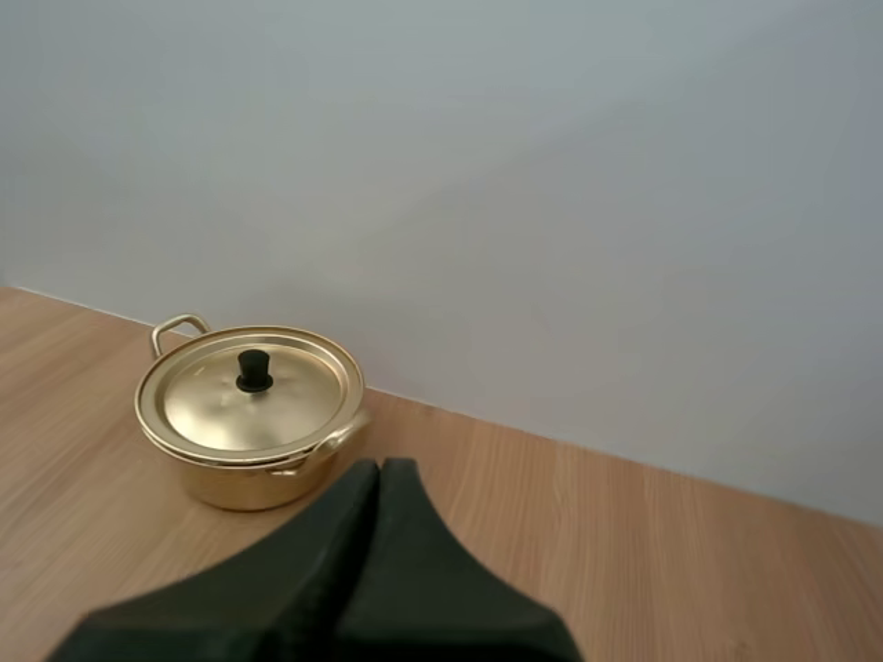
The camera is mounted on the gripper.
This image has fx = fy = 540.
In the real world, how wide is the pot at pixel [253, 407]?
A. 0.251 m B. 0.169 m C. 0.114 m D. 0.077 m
B

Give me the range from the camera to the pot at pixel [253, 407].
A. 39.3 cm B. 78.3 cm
A

